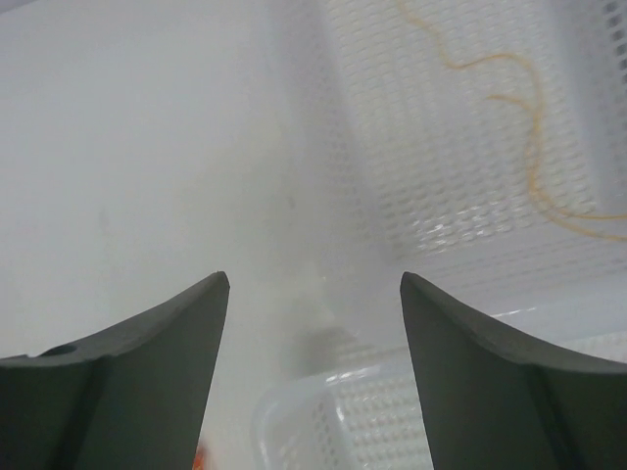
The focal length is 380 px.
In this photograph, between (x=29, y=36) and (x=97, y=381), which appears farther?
(x=29, y=36)

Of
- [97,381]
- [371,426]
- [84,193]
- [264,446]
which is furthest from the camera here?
[84,193]

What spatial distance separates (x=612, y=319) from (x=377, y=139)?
24.9cm

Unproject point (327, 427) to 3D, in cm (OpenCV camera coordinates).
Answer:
(1.3, 18.2, 37.0)

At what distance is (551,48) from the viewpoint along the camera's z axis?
0.320 m

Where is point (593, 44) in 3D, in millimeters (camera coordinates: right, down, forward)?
(221, -155, 300)

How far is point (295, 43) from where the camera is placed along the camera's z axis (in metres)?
0.370

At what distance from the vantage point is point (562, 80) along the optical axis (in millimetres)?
318

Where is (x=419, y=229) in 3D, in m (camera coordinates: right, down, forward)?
(0.095, -0.009, 0.346)

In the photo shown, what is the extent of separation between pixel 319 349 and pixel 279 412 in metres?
0.079

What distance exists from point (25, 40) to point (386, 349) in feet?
1.724

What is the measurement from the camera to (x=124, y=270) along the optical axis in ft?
1.364

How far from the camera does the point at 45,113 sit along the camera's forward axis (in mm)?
434

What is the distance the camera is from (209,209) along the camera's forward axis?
0.393 meters

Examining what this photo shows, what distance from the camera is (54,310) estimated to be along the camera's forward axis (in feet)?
1.433

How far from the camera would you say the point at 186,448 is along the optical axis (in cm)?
10.6

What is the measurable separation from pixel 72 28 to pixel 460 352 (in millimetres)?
523

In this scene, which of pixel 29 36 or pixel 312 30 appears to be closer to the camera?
pixel 312 30

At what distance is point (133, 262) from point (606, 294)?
449mm

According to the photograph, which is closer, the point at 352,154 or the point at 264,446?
the point at 352,154

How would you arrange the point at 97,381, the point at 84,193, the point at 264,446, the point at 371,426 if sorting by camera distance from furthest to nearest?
the point at 84,193
the point at 264,446
the point at 371,426
the point at 97,381

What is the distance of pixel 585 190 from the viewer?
31.5cm

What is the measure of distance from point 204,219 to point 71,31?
0.268 meters
